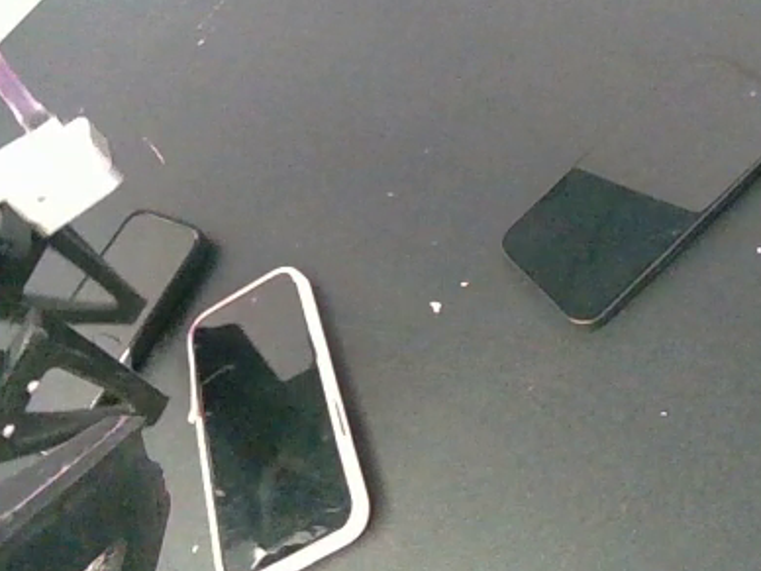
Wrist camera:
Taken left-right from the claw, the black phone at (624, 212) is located 7.4 cm to the right.
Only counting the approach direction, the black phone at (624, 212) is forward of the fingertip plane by 25.2 cm.
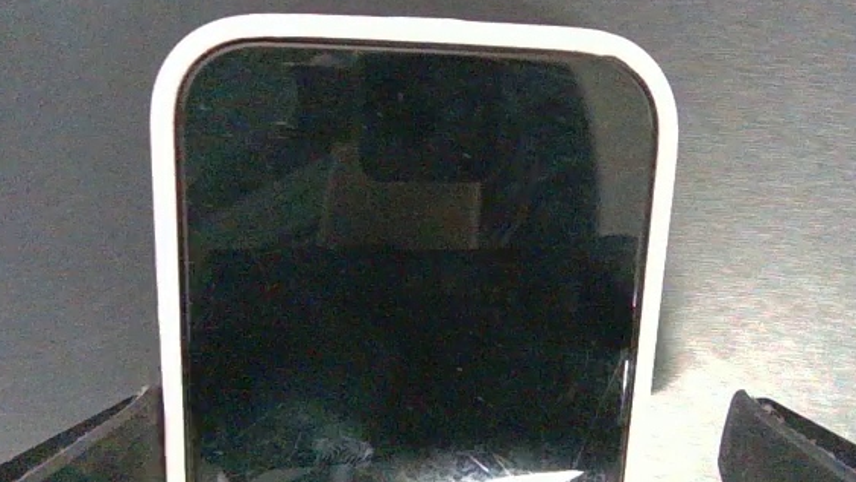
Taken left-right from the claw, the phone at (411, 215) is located 0.6 cm to the left.
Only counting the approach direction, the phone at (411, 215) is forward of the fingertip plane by 1.3 cm.
